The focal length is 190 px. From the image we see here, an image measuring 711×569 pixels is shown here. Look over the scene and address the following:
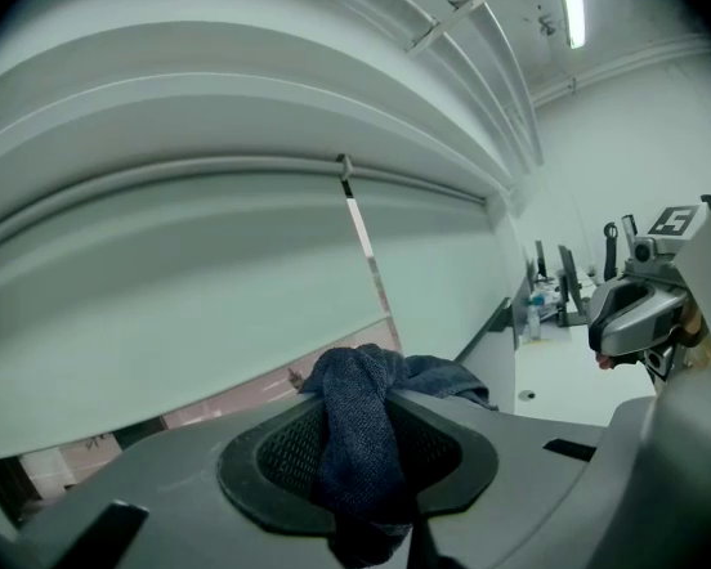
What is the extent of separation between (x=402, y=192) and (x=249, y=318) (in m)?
0.889

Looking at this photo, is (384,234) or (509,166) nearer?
(384,234)

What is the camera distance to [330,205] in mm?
660

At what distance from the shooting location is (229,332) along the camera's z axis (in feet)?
1.341

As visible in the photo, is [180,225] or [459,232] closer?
[180,225]

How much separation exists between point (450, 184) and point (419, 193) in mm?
428

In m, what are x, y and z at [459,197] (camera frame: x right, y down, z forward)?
(0.809, -0.688, 1.372)

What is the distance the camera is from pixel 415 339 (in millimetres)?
765

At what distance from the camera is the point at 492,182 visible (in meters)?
1.466

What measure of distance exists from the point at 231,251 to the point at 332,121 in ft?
1.590

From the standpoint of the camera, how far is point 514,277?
1695mm

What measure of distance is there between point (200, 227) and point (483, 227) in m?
2.003

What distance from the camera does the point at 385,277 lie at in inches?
28.99

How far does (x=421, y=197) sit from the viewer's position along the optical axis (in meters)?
1.030

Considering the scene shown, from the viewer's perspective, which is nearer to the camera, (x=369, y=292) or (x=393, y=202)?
(x=369, y=292)

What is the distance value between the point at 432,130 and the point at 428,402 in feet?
4.186

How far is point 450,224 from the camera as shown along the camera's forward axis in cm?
116.4

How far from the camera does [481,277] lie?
1.304 m

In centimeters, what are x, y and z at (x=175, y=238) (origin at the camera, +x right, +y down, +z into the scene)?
(-44.0, -11.9, 37.2)

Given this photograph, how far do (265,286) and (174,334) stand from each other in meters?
0.251

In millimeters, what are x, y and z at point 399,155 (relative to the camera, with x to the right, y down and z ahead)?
(197, -575, 773)

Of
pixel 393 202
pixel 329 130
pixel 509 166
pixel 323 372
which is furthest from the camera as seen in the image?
pixel 509 166

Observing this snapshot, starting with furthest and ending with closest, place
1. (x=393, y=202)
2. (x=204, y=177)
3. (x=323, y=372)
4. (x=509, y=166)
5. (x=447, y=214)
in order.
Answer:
(x=509, y=166), (x=447, y=214), (x=393, y=202), (x=204, y=177), (x=323, y=372)
